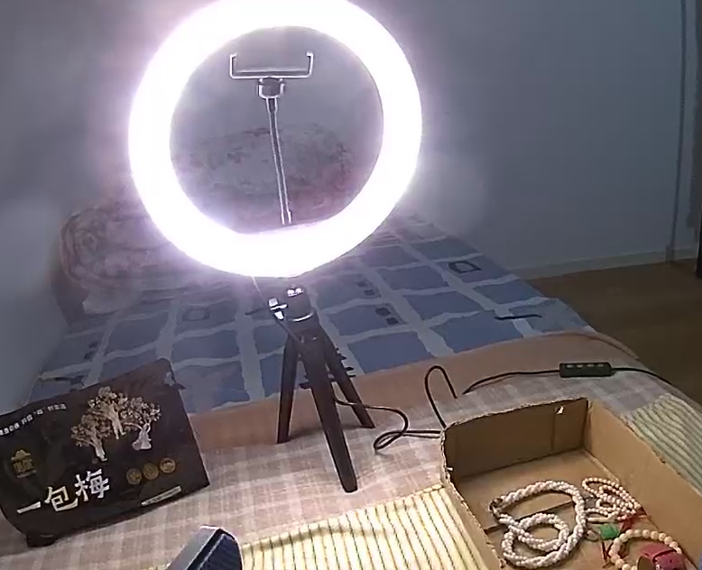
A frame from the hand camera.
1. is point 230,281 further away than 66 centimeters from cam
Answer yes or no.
Yes
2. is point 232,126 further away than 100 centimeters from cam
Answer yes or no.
No
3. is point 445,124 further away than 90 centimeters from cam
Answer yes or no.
Yes
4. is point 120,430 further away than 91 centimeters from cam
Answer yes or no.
No
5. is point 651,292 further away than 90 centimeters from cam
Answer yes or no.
Yes
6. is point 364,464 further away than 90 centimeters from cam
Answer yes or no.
No
